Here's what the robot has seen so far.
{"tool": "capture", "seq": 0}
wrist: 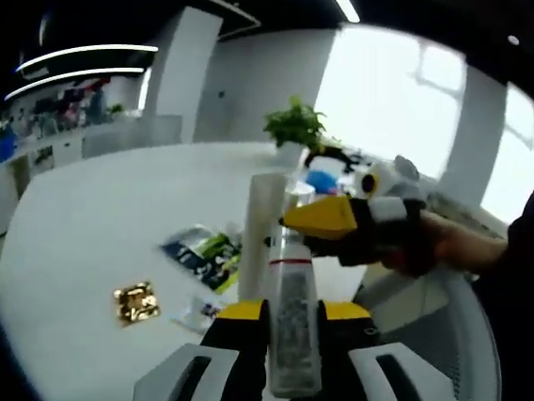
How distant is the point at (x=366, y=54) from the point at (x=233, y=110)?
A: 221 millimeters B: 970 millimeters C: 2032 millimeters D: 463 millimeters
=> C
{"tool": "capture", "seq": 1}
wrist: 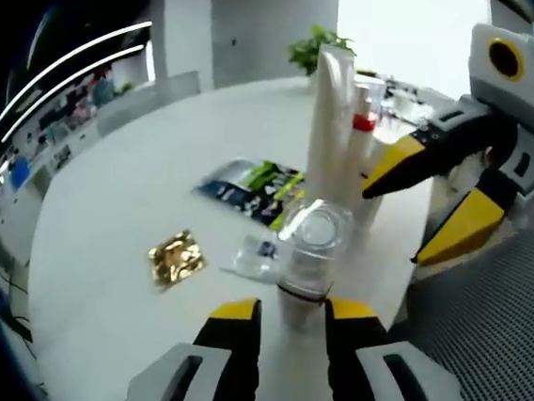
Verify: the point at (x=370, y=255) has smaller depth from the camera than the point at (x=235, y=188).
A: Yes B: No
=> A
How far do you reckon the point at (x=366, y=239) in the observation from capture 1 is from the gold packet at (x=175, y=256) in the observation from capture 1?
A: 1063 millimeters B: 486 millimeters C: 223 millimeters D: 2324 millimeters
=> C
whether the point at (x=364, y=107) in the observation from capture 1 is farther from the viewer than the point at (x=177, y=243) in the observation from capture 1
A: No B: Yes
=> A
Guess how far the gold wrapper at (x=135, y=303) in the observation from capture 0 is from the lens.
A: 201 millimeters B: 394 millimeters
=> A
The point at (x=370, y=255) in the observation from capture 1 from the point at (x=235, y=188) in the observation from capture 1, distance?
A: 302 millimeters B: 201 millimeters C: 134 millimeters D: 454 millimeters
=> B
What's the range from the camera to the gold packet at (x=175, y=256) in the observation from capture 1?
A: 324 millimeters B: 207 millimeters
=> B
